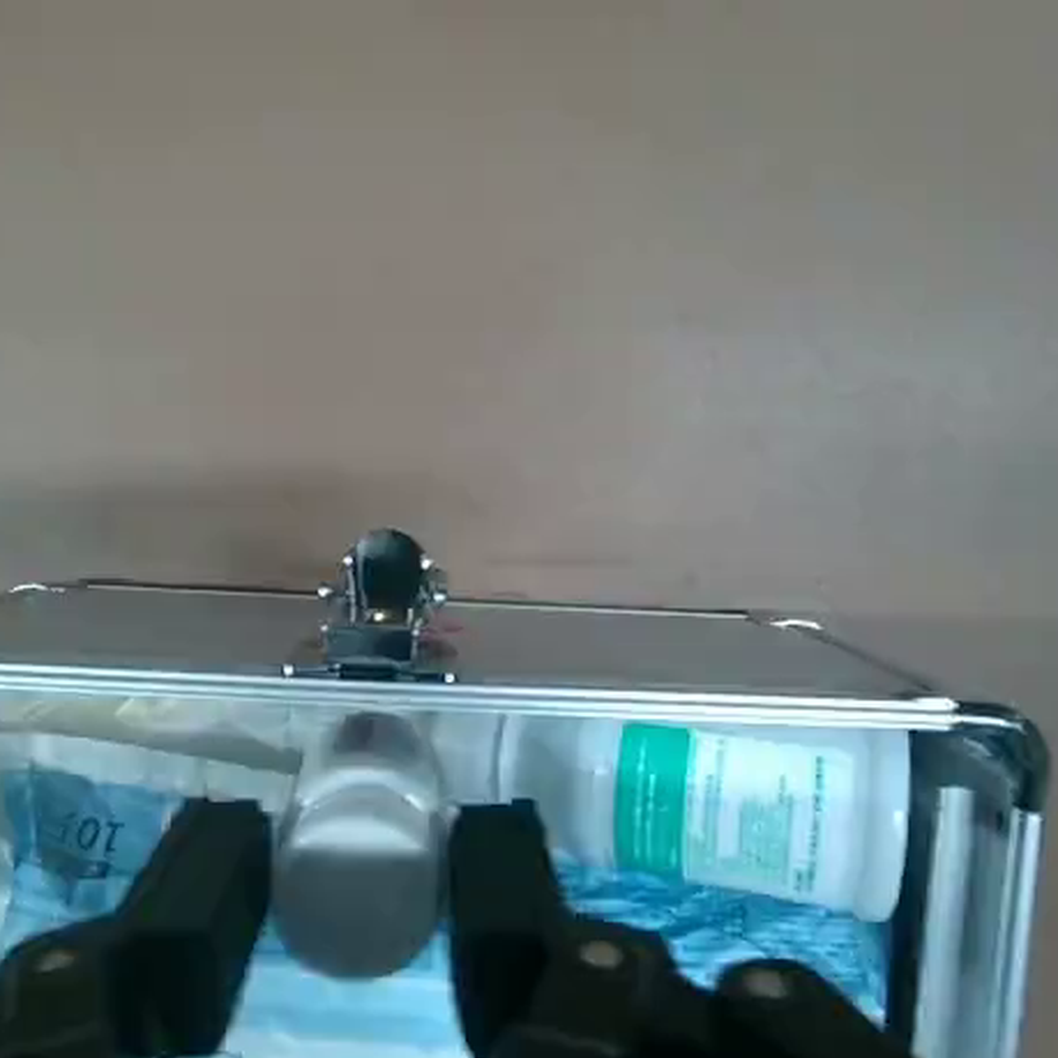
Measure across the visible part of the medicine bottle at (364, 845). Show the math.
Real span ~ 2.4 cm
Edges: (278, 836), (445, 854)
Apparent span = sqrt((445 - 278)**2 + (854 - 836)**2) = 168 px
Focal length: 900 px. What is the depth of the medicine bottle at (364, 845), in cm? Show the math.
Distance from the camera = focal length * real span / apparent span = 900 * 2.4 / 168 = 12.9 cm
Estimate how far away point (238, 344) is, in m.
0.28
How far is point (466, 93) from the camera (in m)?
0.27
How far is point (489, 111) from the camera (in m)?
0.27
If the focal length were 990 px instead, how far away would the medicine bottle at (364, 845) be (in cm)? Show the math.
Distance from the camera = focal length * real span / apparent span = 990 * 2.4 / 168 = 14.1 cm
